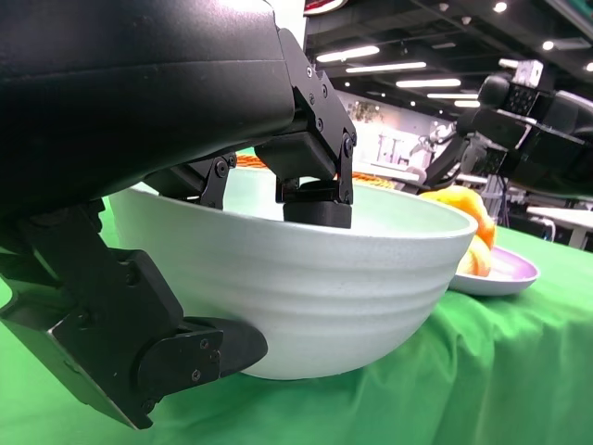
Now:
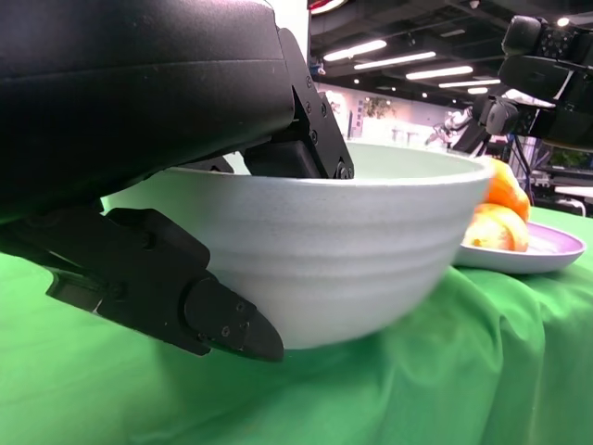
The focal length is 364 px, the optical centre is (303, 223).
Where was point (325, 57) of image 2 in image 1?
[318, 58]
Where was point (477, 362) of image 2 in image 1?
[435, 372]
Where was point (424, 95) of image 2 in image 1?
[413, 103]
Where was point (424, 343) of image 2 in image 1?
[392, 355]
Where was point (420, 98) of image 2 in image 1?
[408, 106]
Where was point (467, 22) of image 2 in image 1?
[458, 37]
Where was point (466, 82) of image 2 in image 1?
[453, 95]
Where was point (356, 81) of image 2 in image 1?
[347, 84]
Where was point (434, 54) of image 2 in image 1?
[424, 64]
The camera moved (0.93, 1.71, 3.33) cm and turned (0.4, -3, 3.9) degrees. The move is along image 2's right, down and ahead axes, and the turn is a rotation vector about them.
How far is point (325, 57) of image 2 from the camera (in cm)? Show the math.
Same point in image 1: (318, 58)
Lens distortion: small
With the camera's turn undone = (318, 58) rotated by (-0.4, 3, -3.9) degrees = (326, 59)
Parallax in y = 59 - 57 = 2 px, too small to triangulate
Estimated depth ≈ 634.3 cm
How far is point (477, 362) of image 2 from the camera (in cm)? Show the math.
Same point in image 1: (435, 372)
Lens distortion: small
With the camera's turn undone = (435, 372) rotated by (-0.4, 3, -3.9) degrees = (468, 368)
Parallax in x = 468 - 477 = -9 px, too small to triangulate
Estimated depth ≈ 20.5 cm
